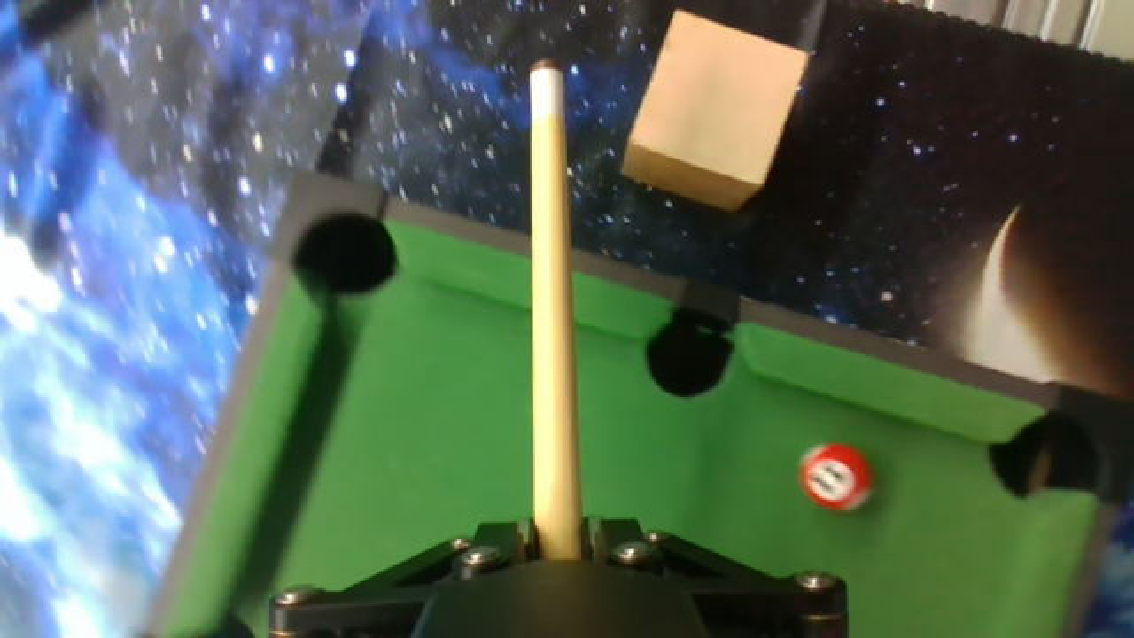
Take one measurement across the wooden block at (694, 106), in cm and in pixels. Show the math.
Real span ~ 5.7 cm
Opposite edges: (647, 89), (780, 137)
Span in the image = sqrt((780 - 647)**2 + (137 - 89)**2) = 141 px
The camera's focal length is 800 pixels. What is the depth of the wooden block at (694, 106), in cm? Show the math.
Depth = focal length * real span / span in the image = 800 * 5.7 / 141 = 32.3 cm
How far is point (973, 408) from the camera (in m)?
0.31
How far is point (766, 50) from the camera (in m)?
0.33
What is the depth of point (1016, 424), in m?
0.31
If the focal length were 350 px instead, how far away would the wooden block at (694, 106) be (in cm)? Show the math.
Depth = focal length * real span / span in the image = 350 * 5.7 / 141 = 14.1 cm
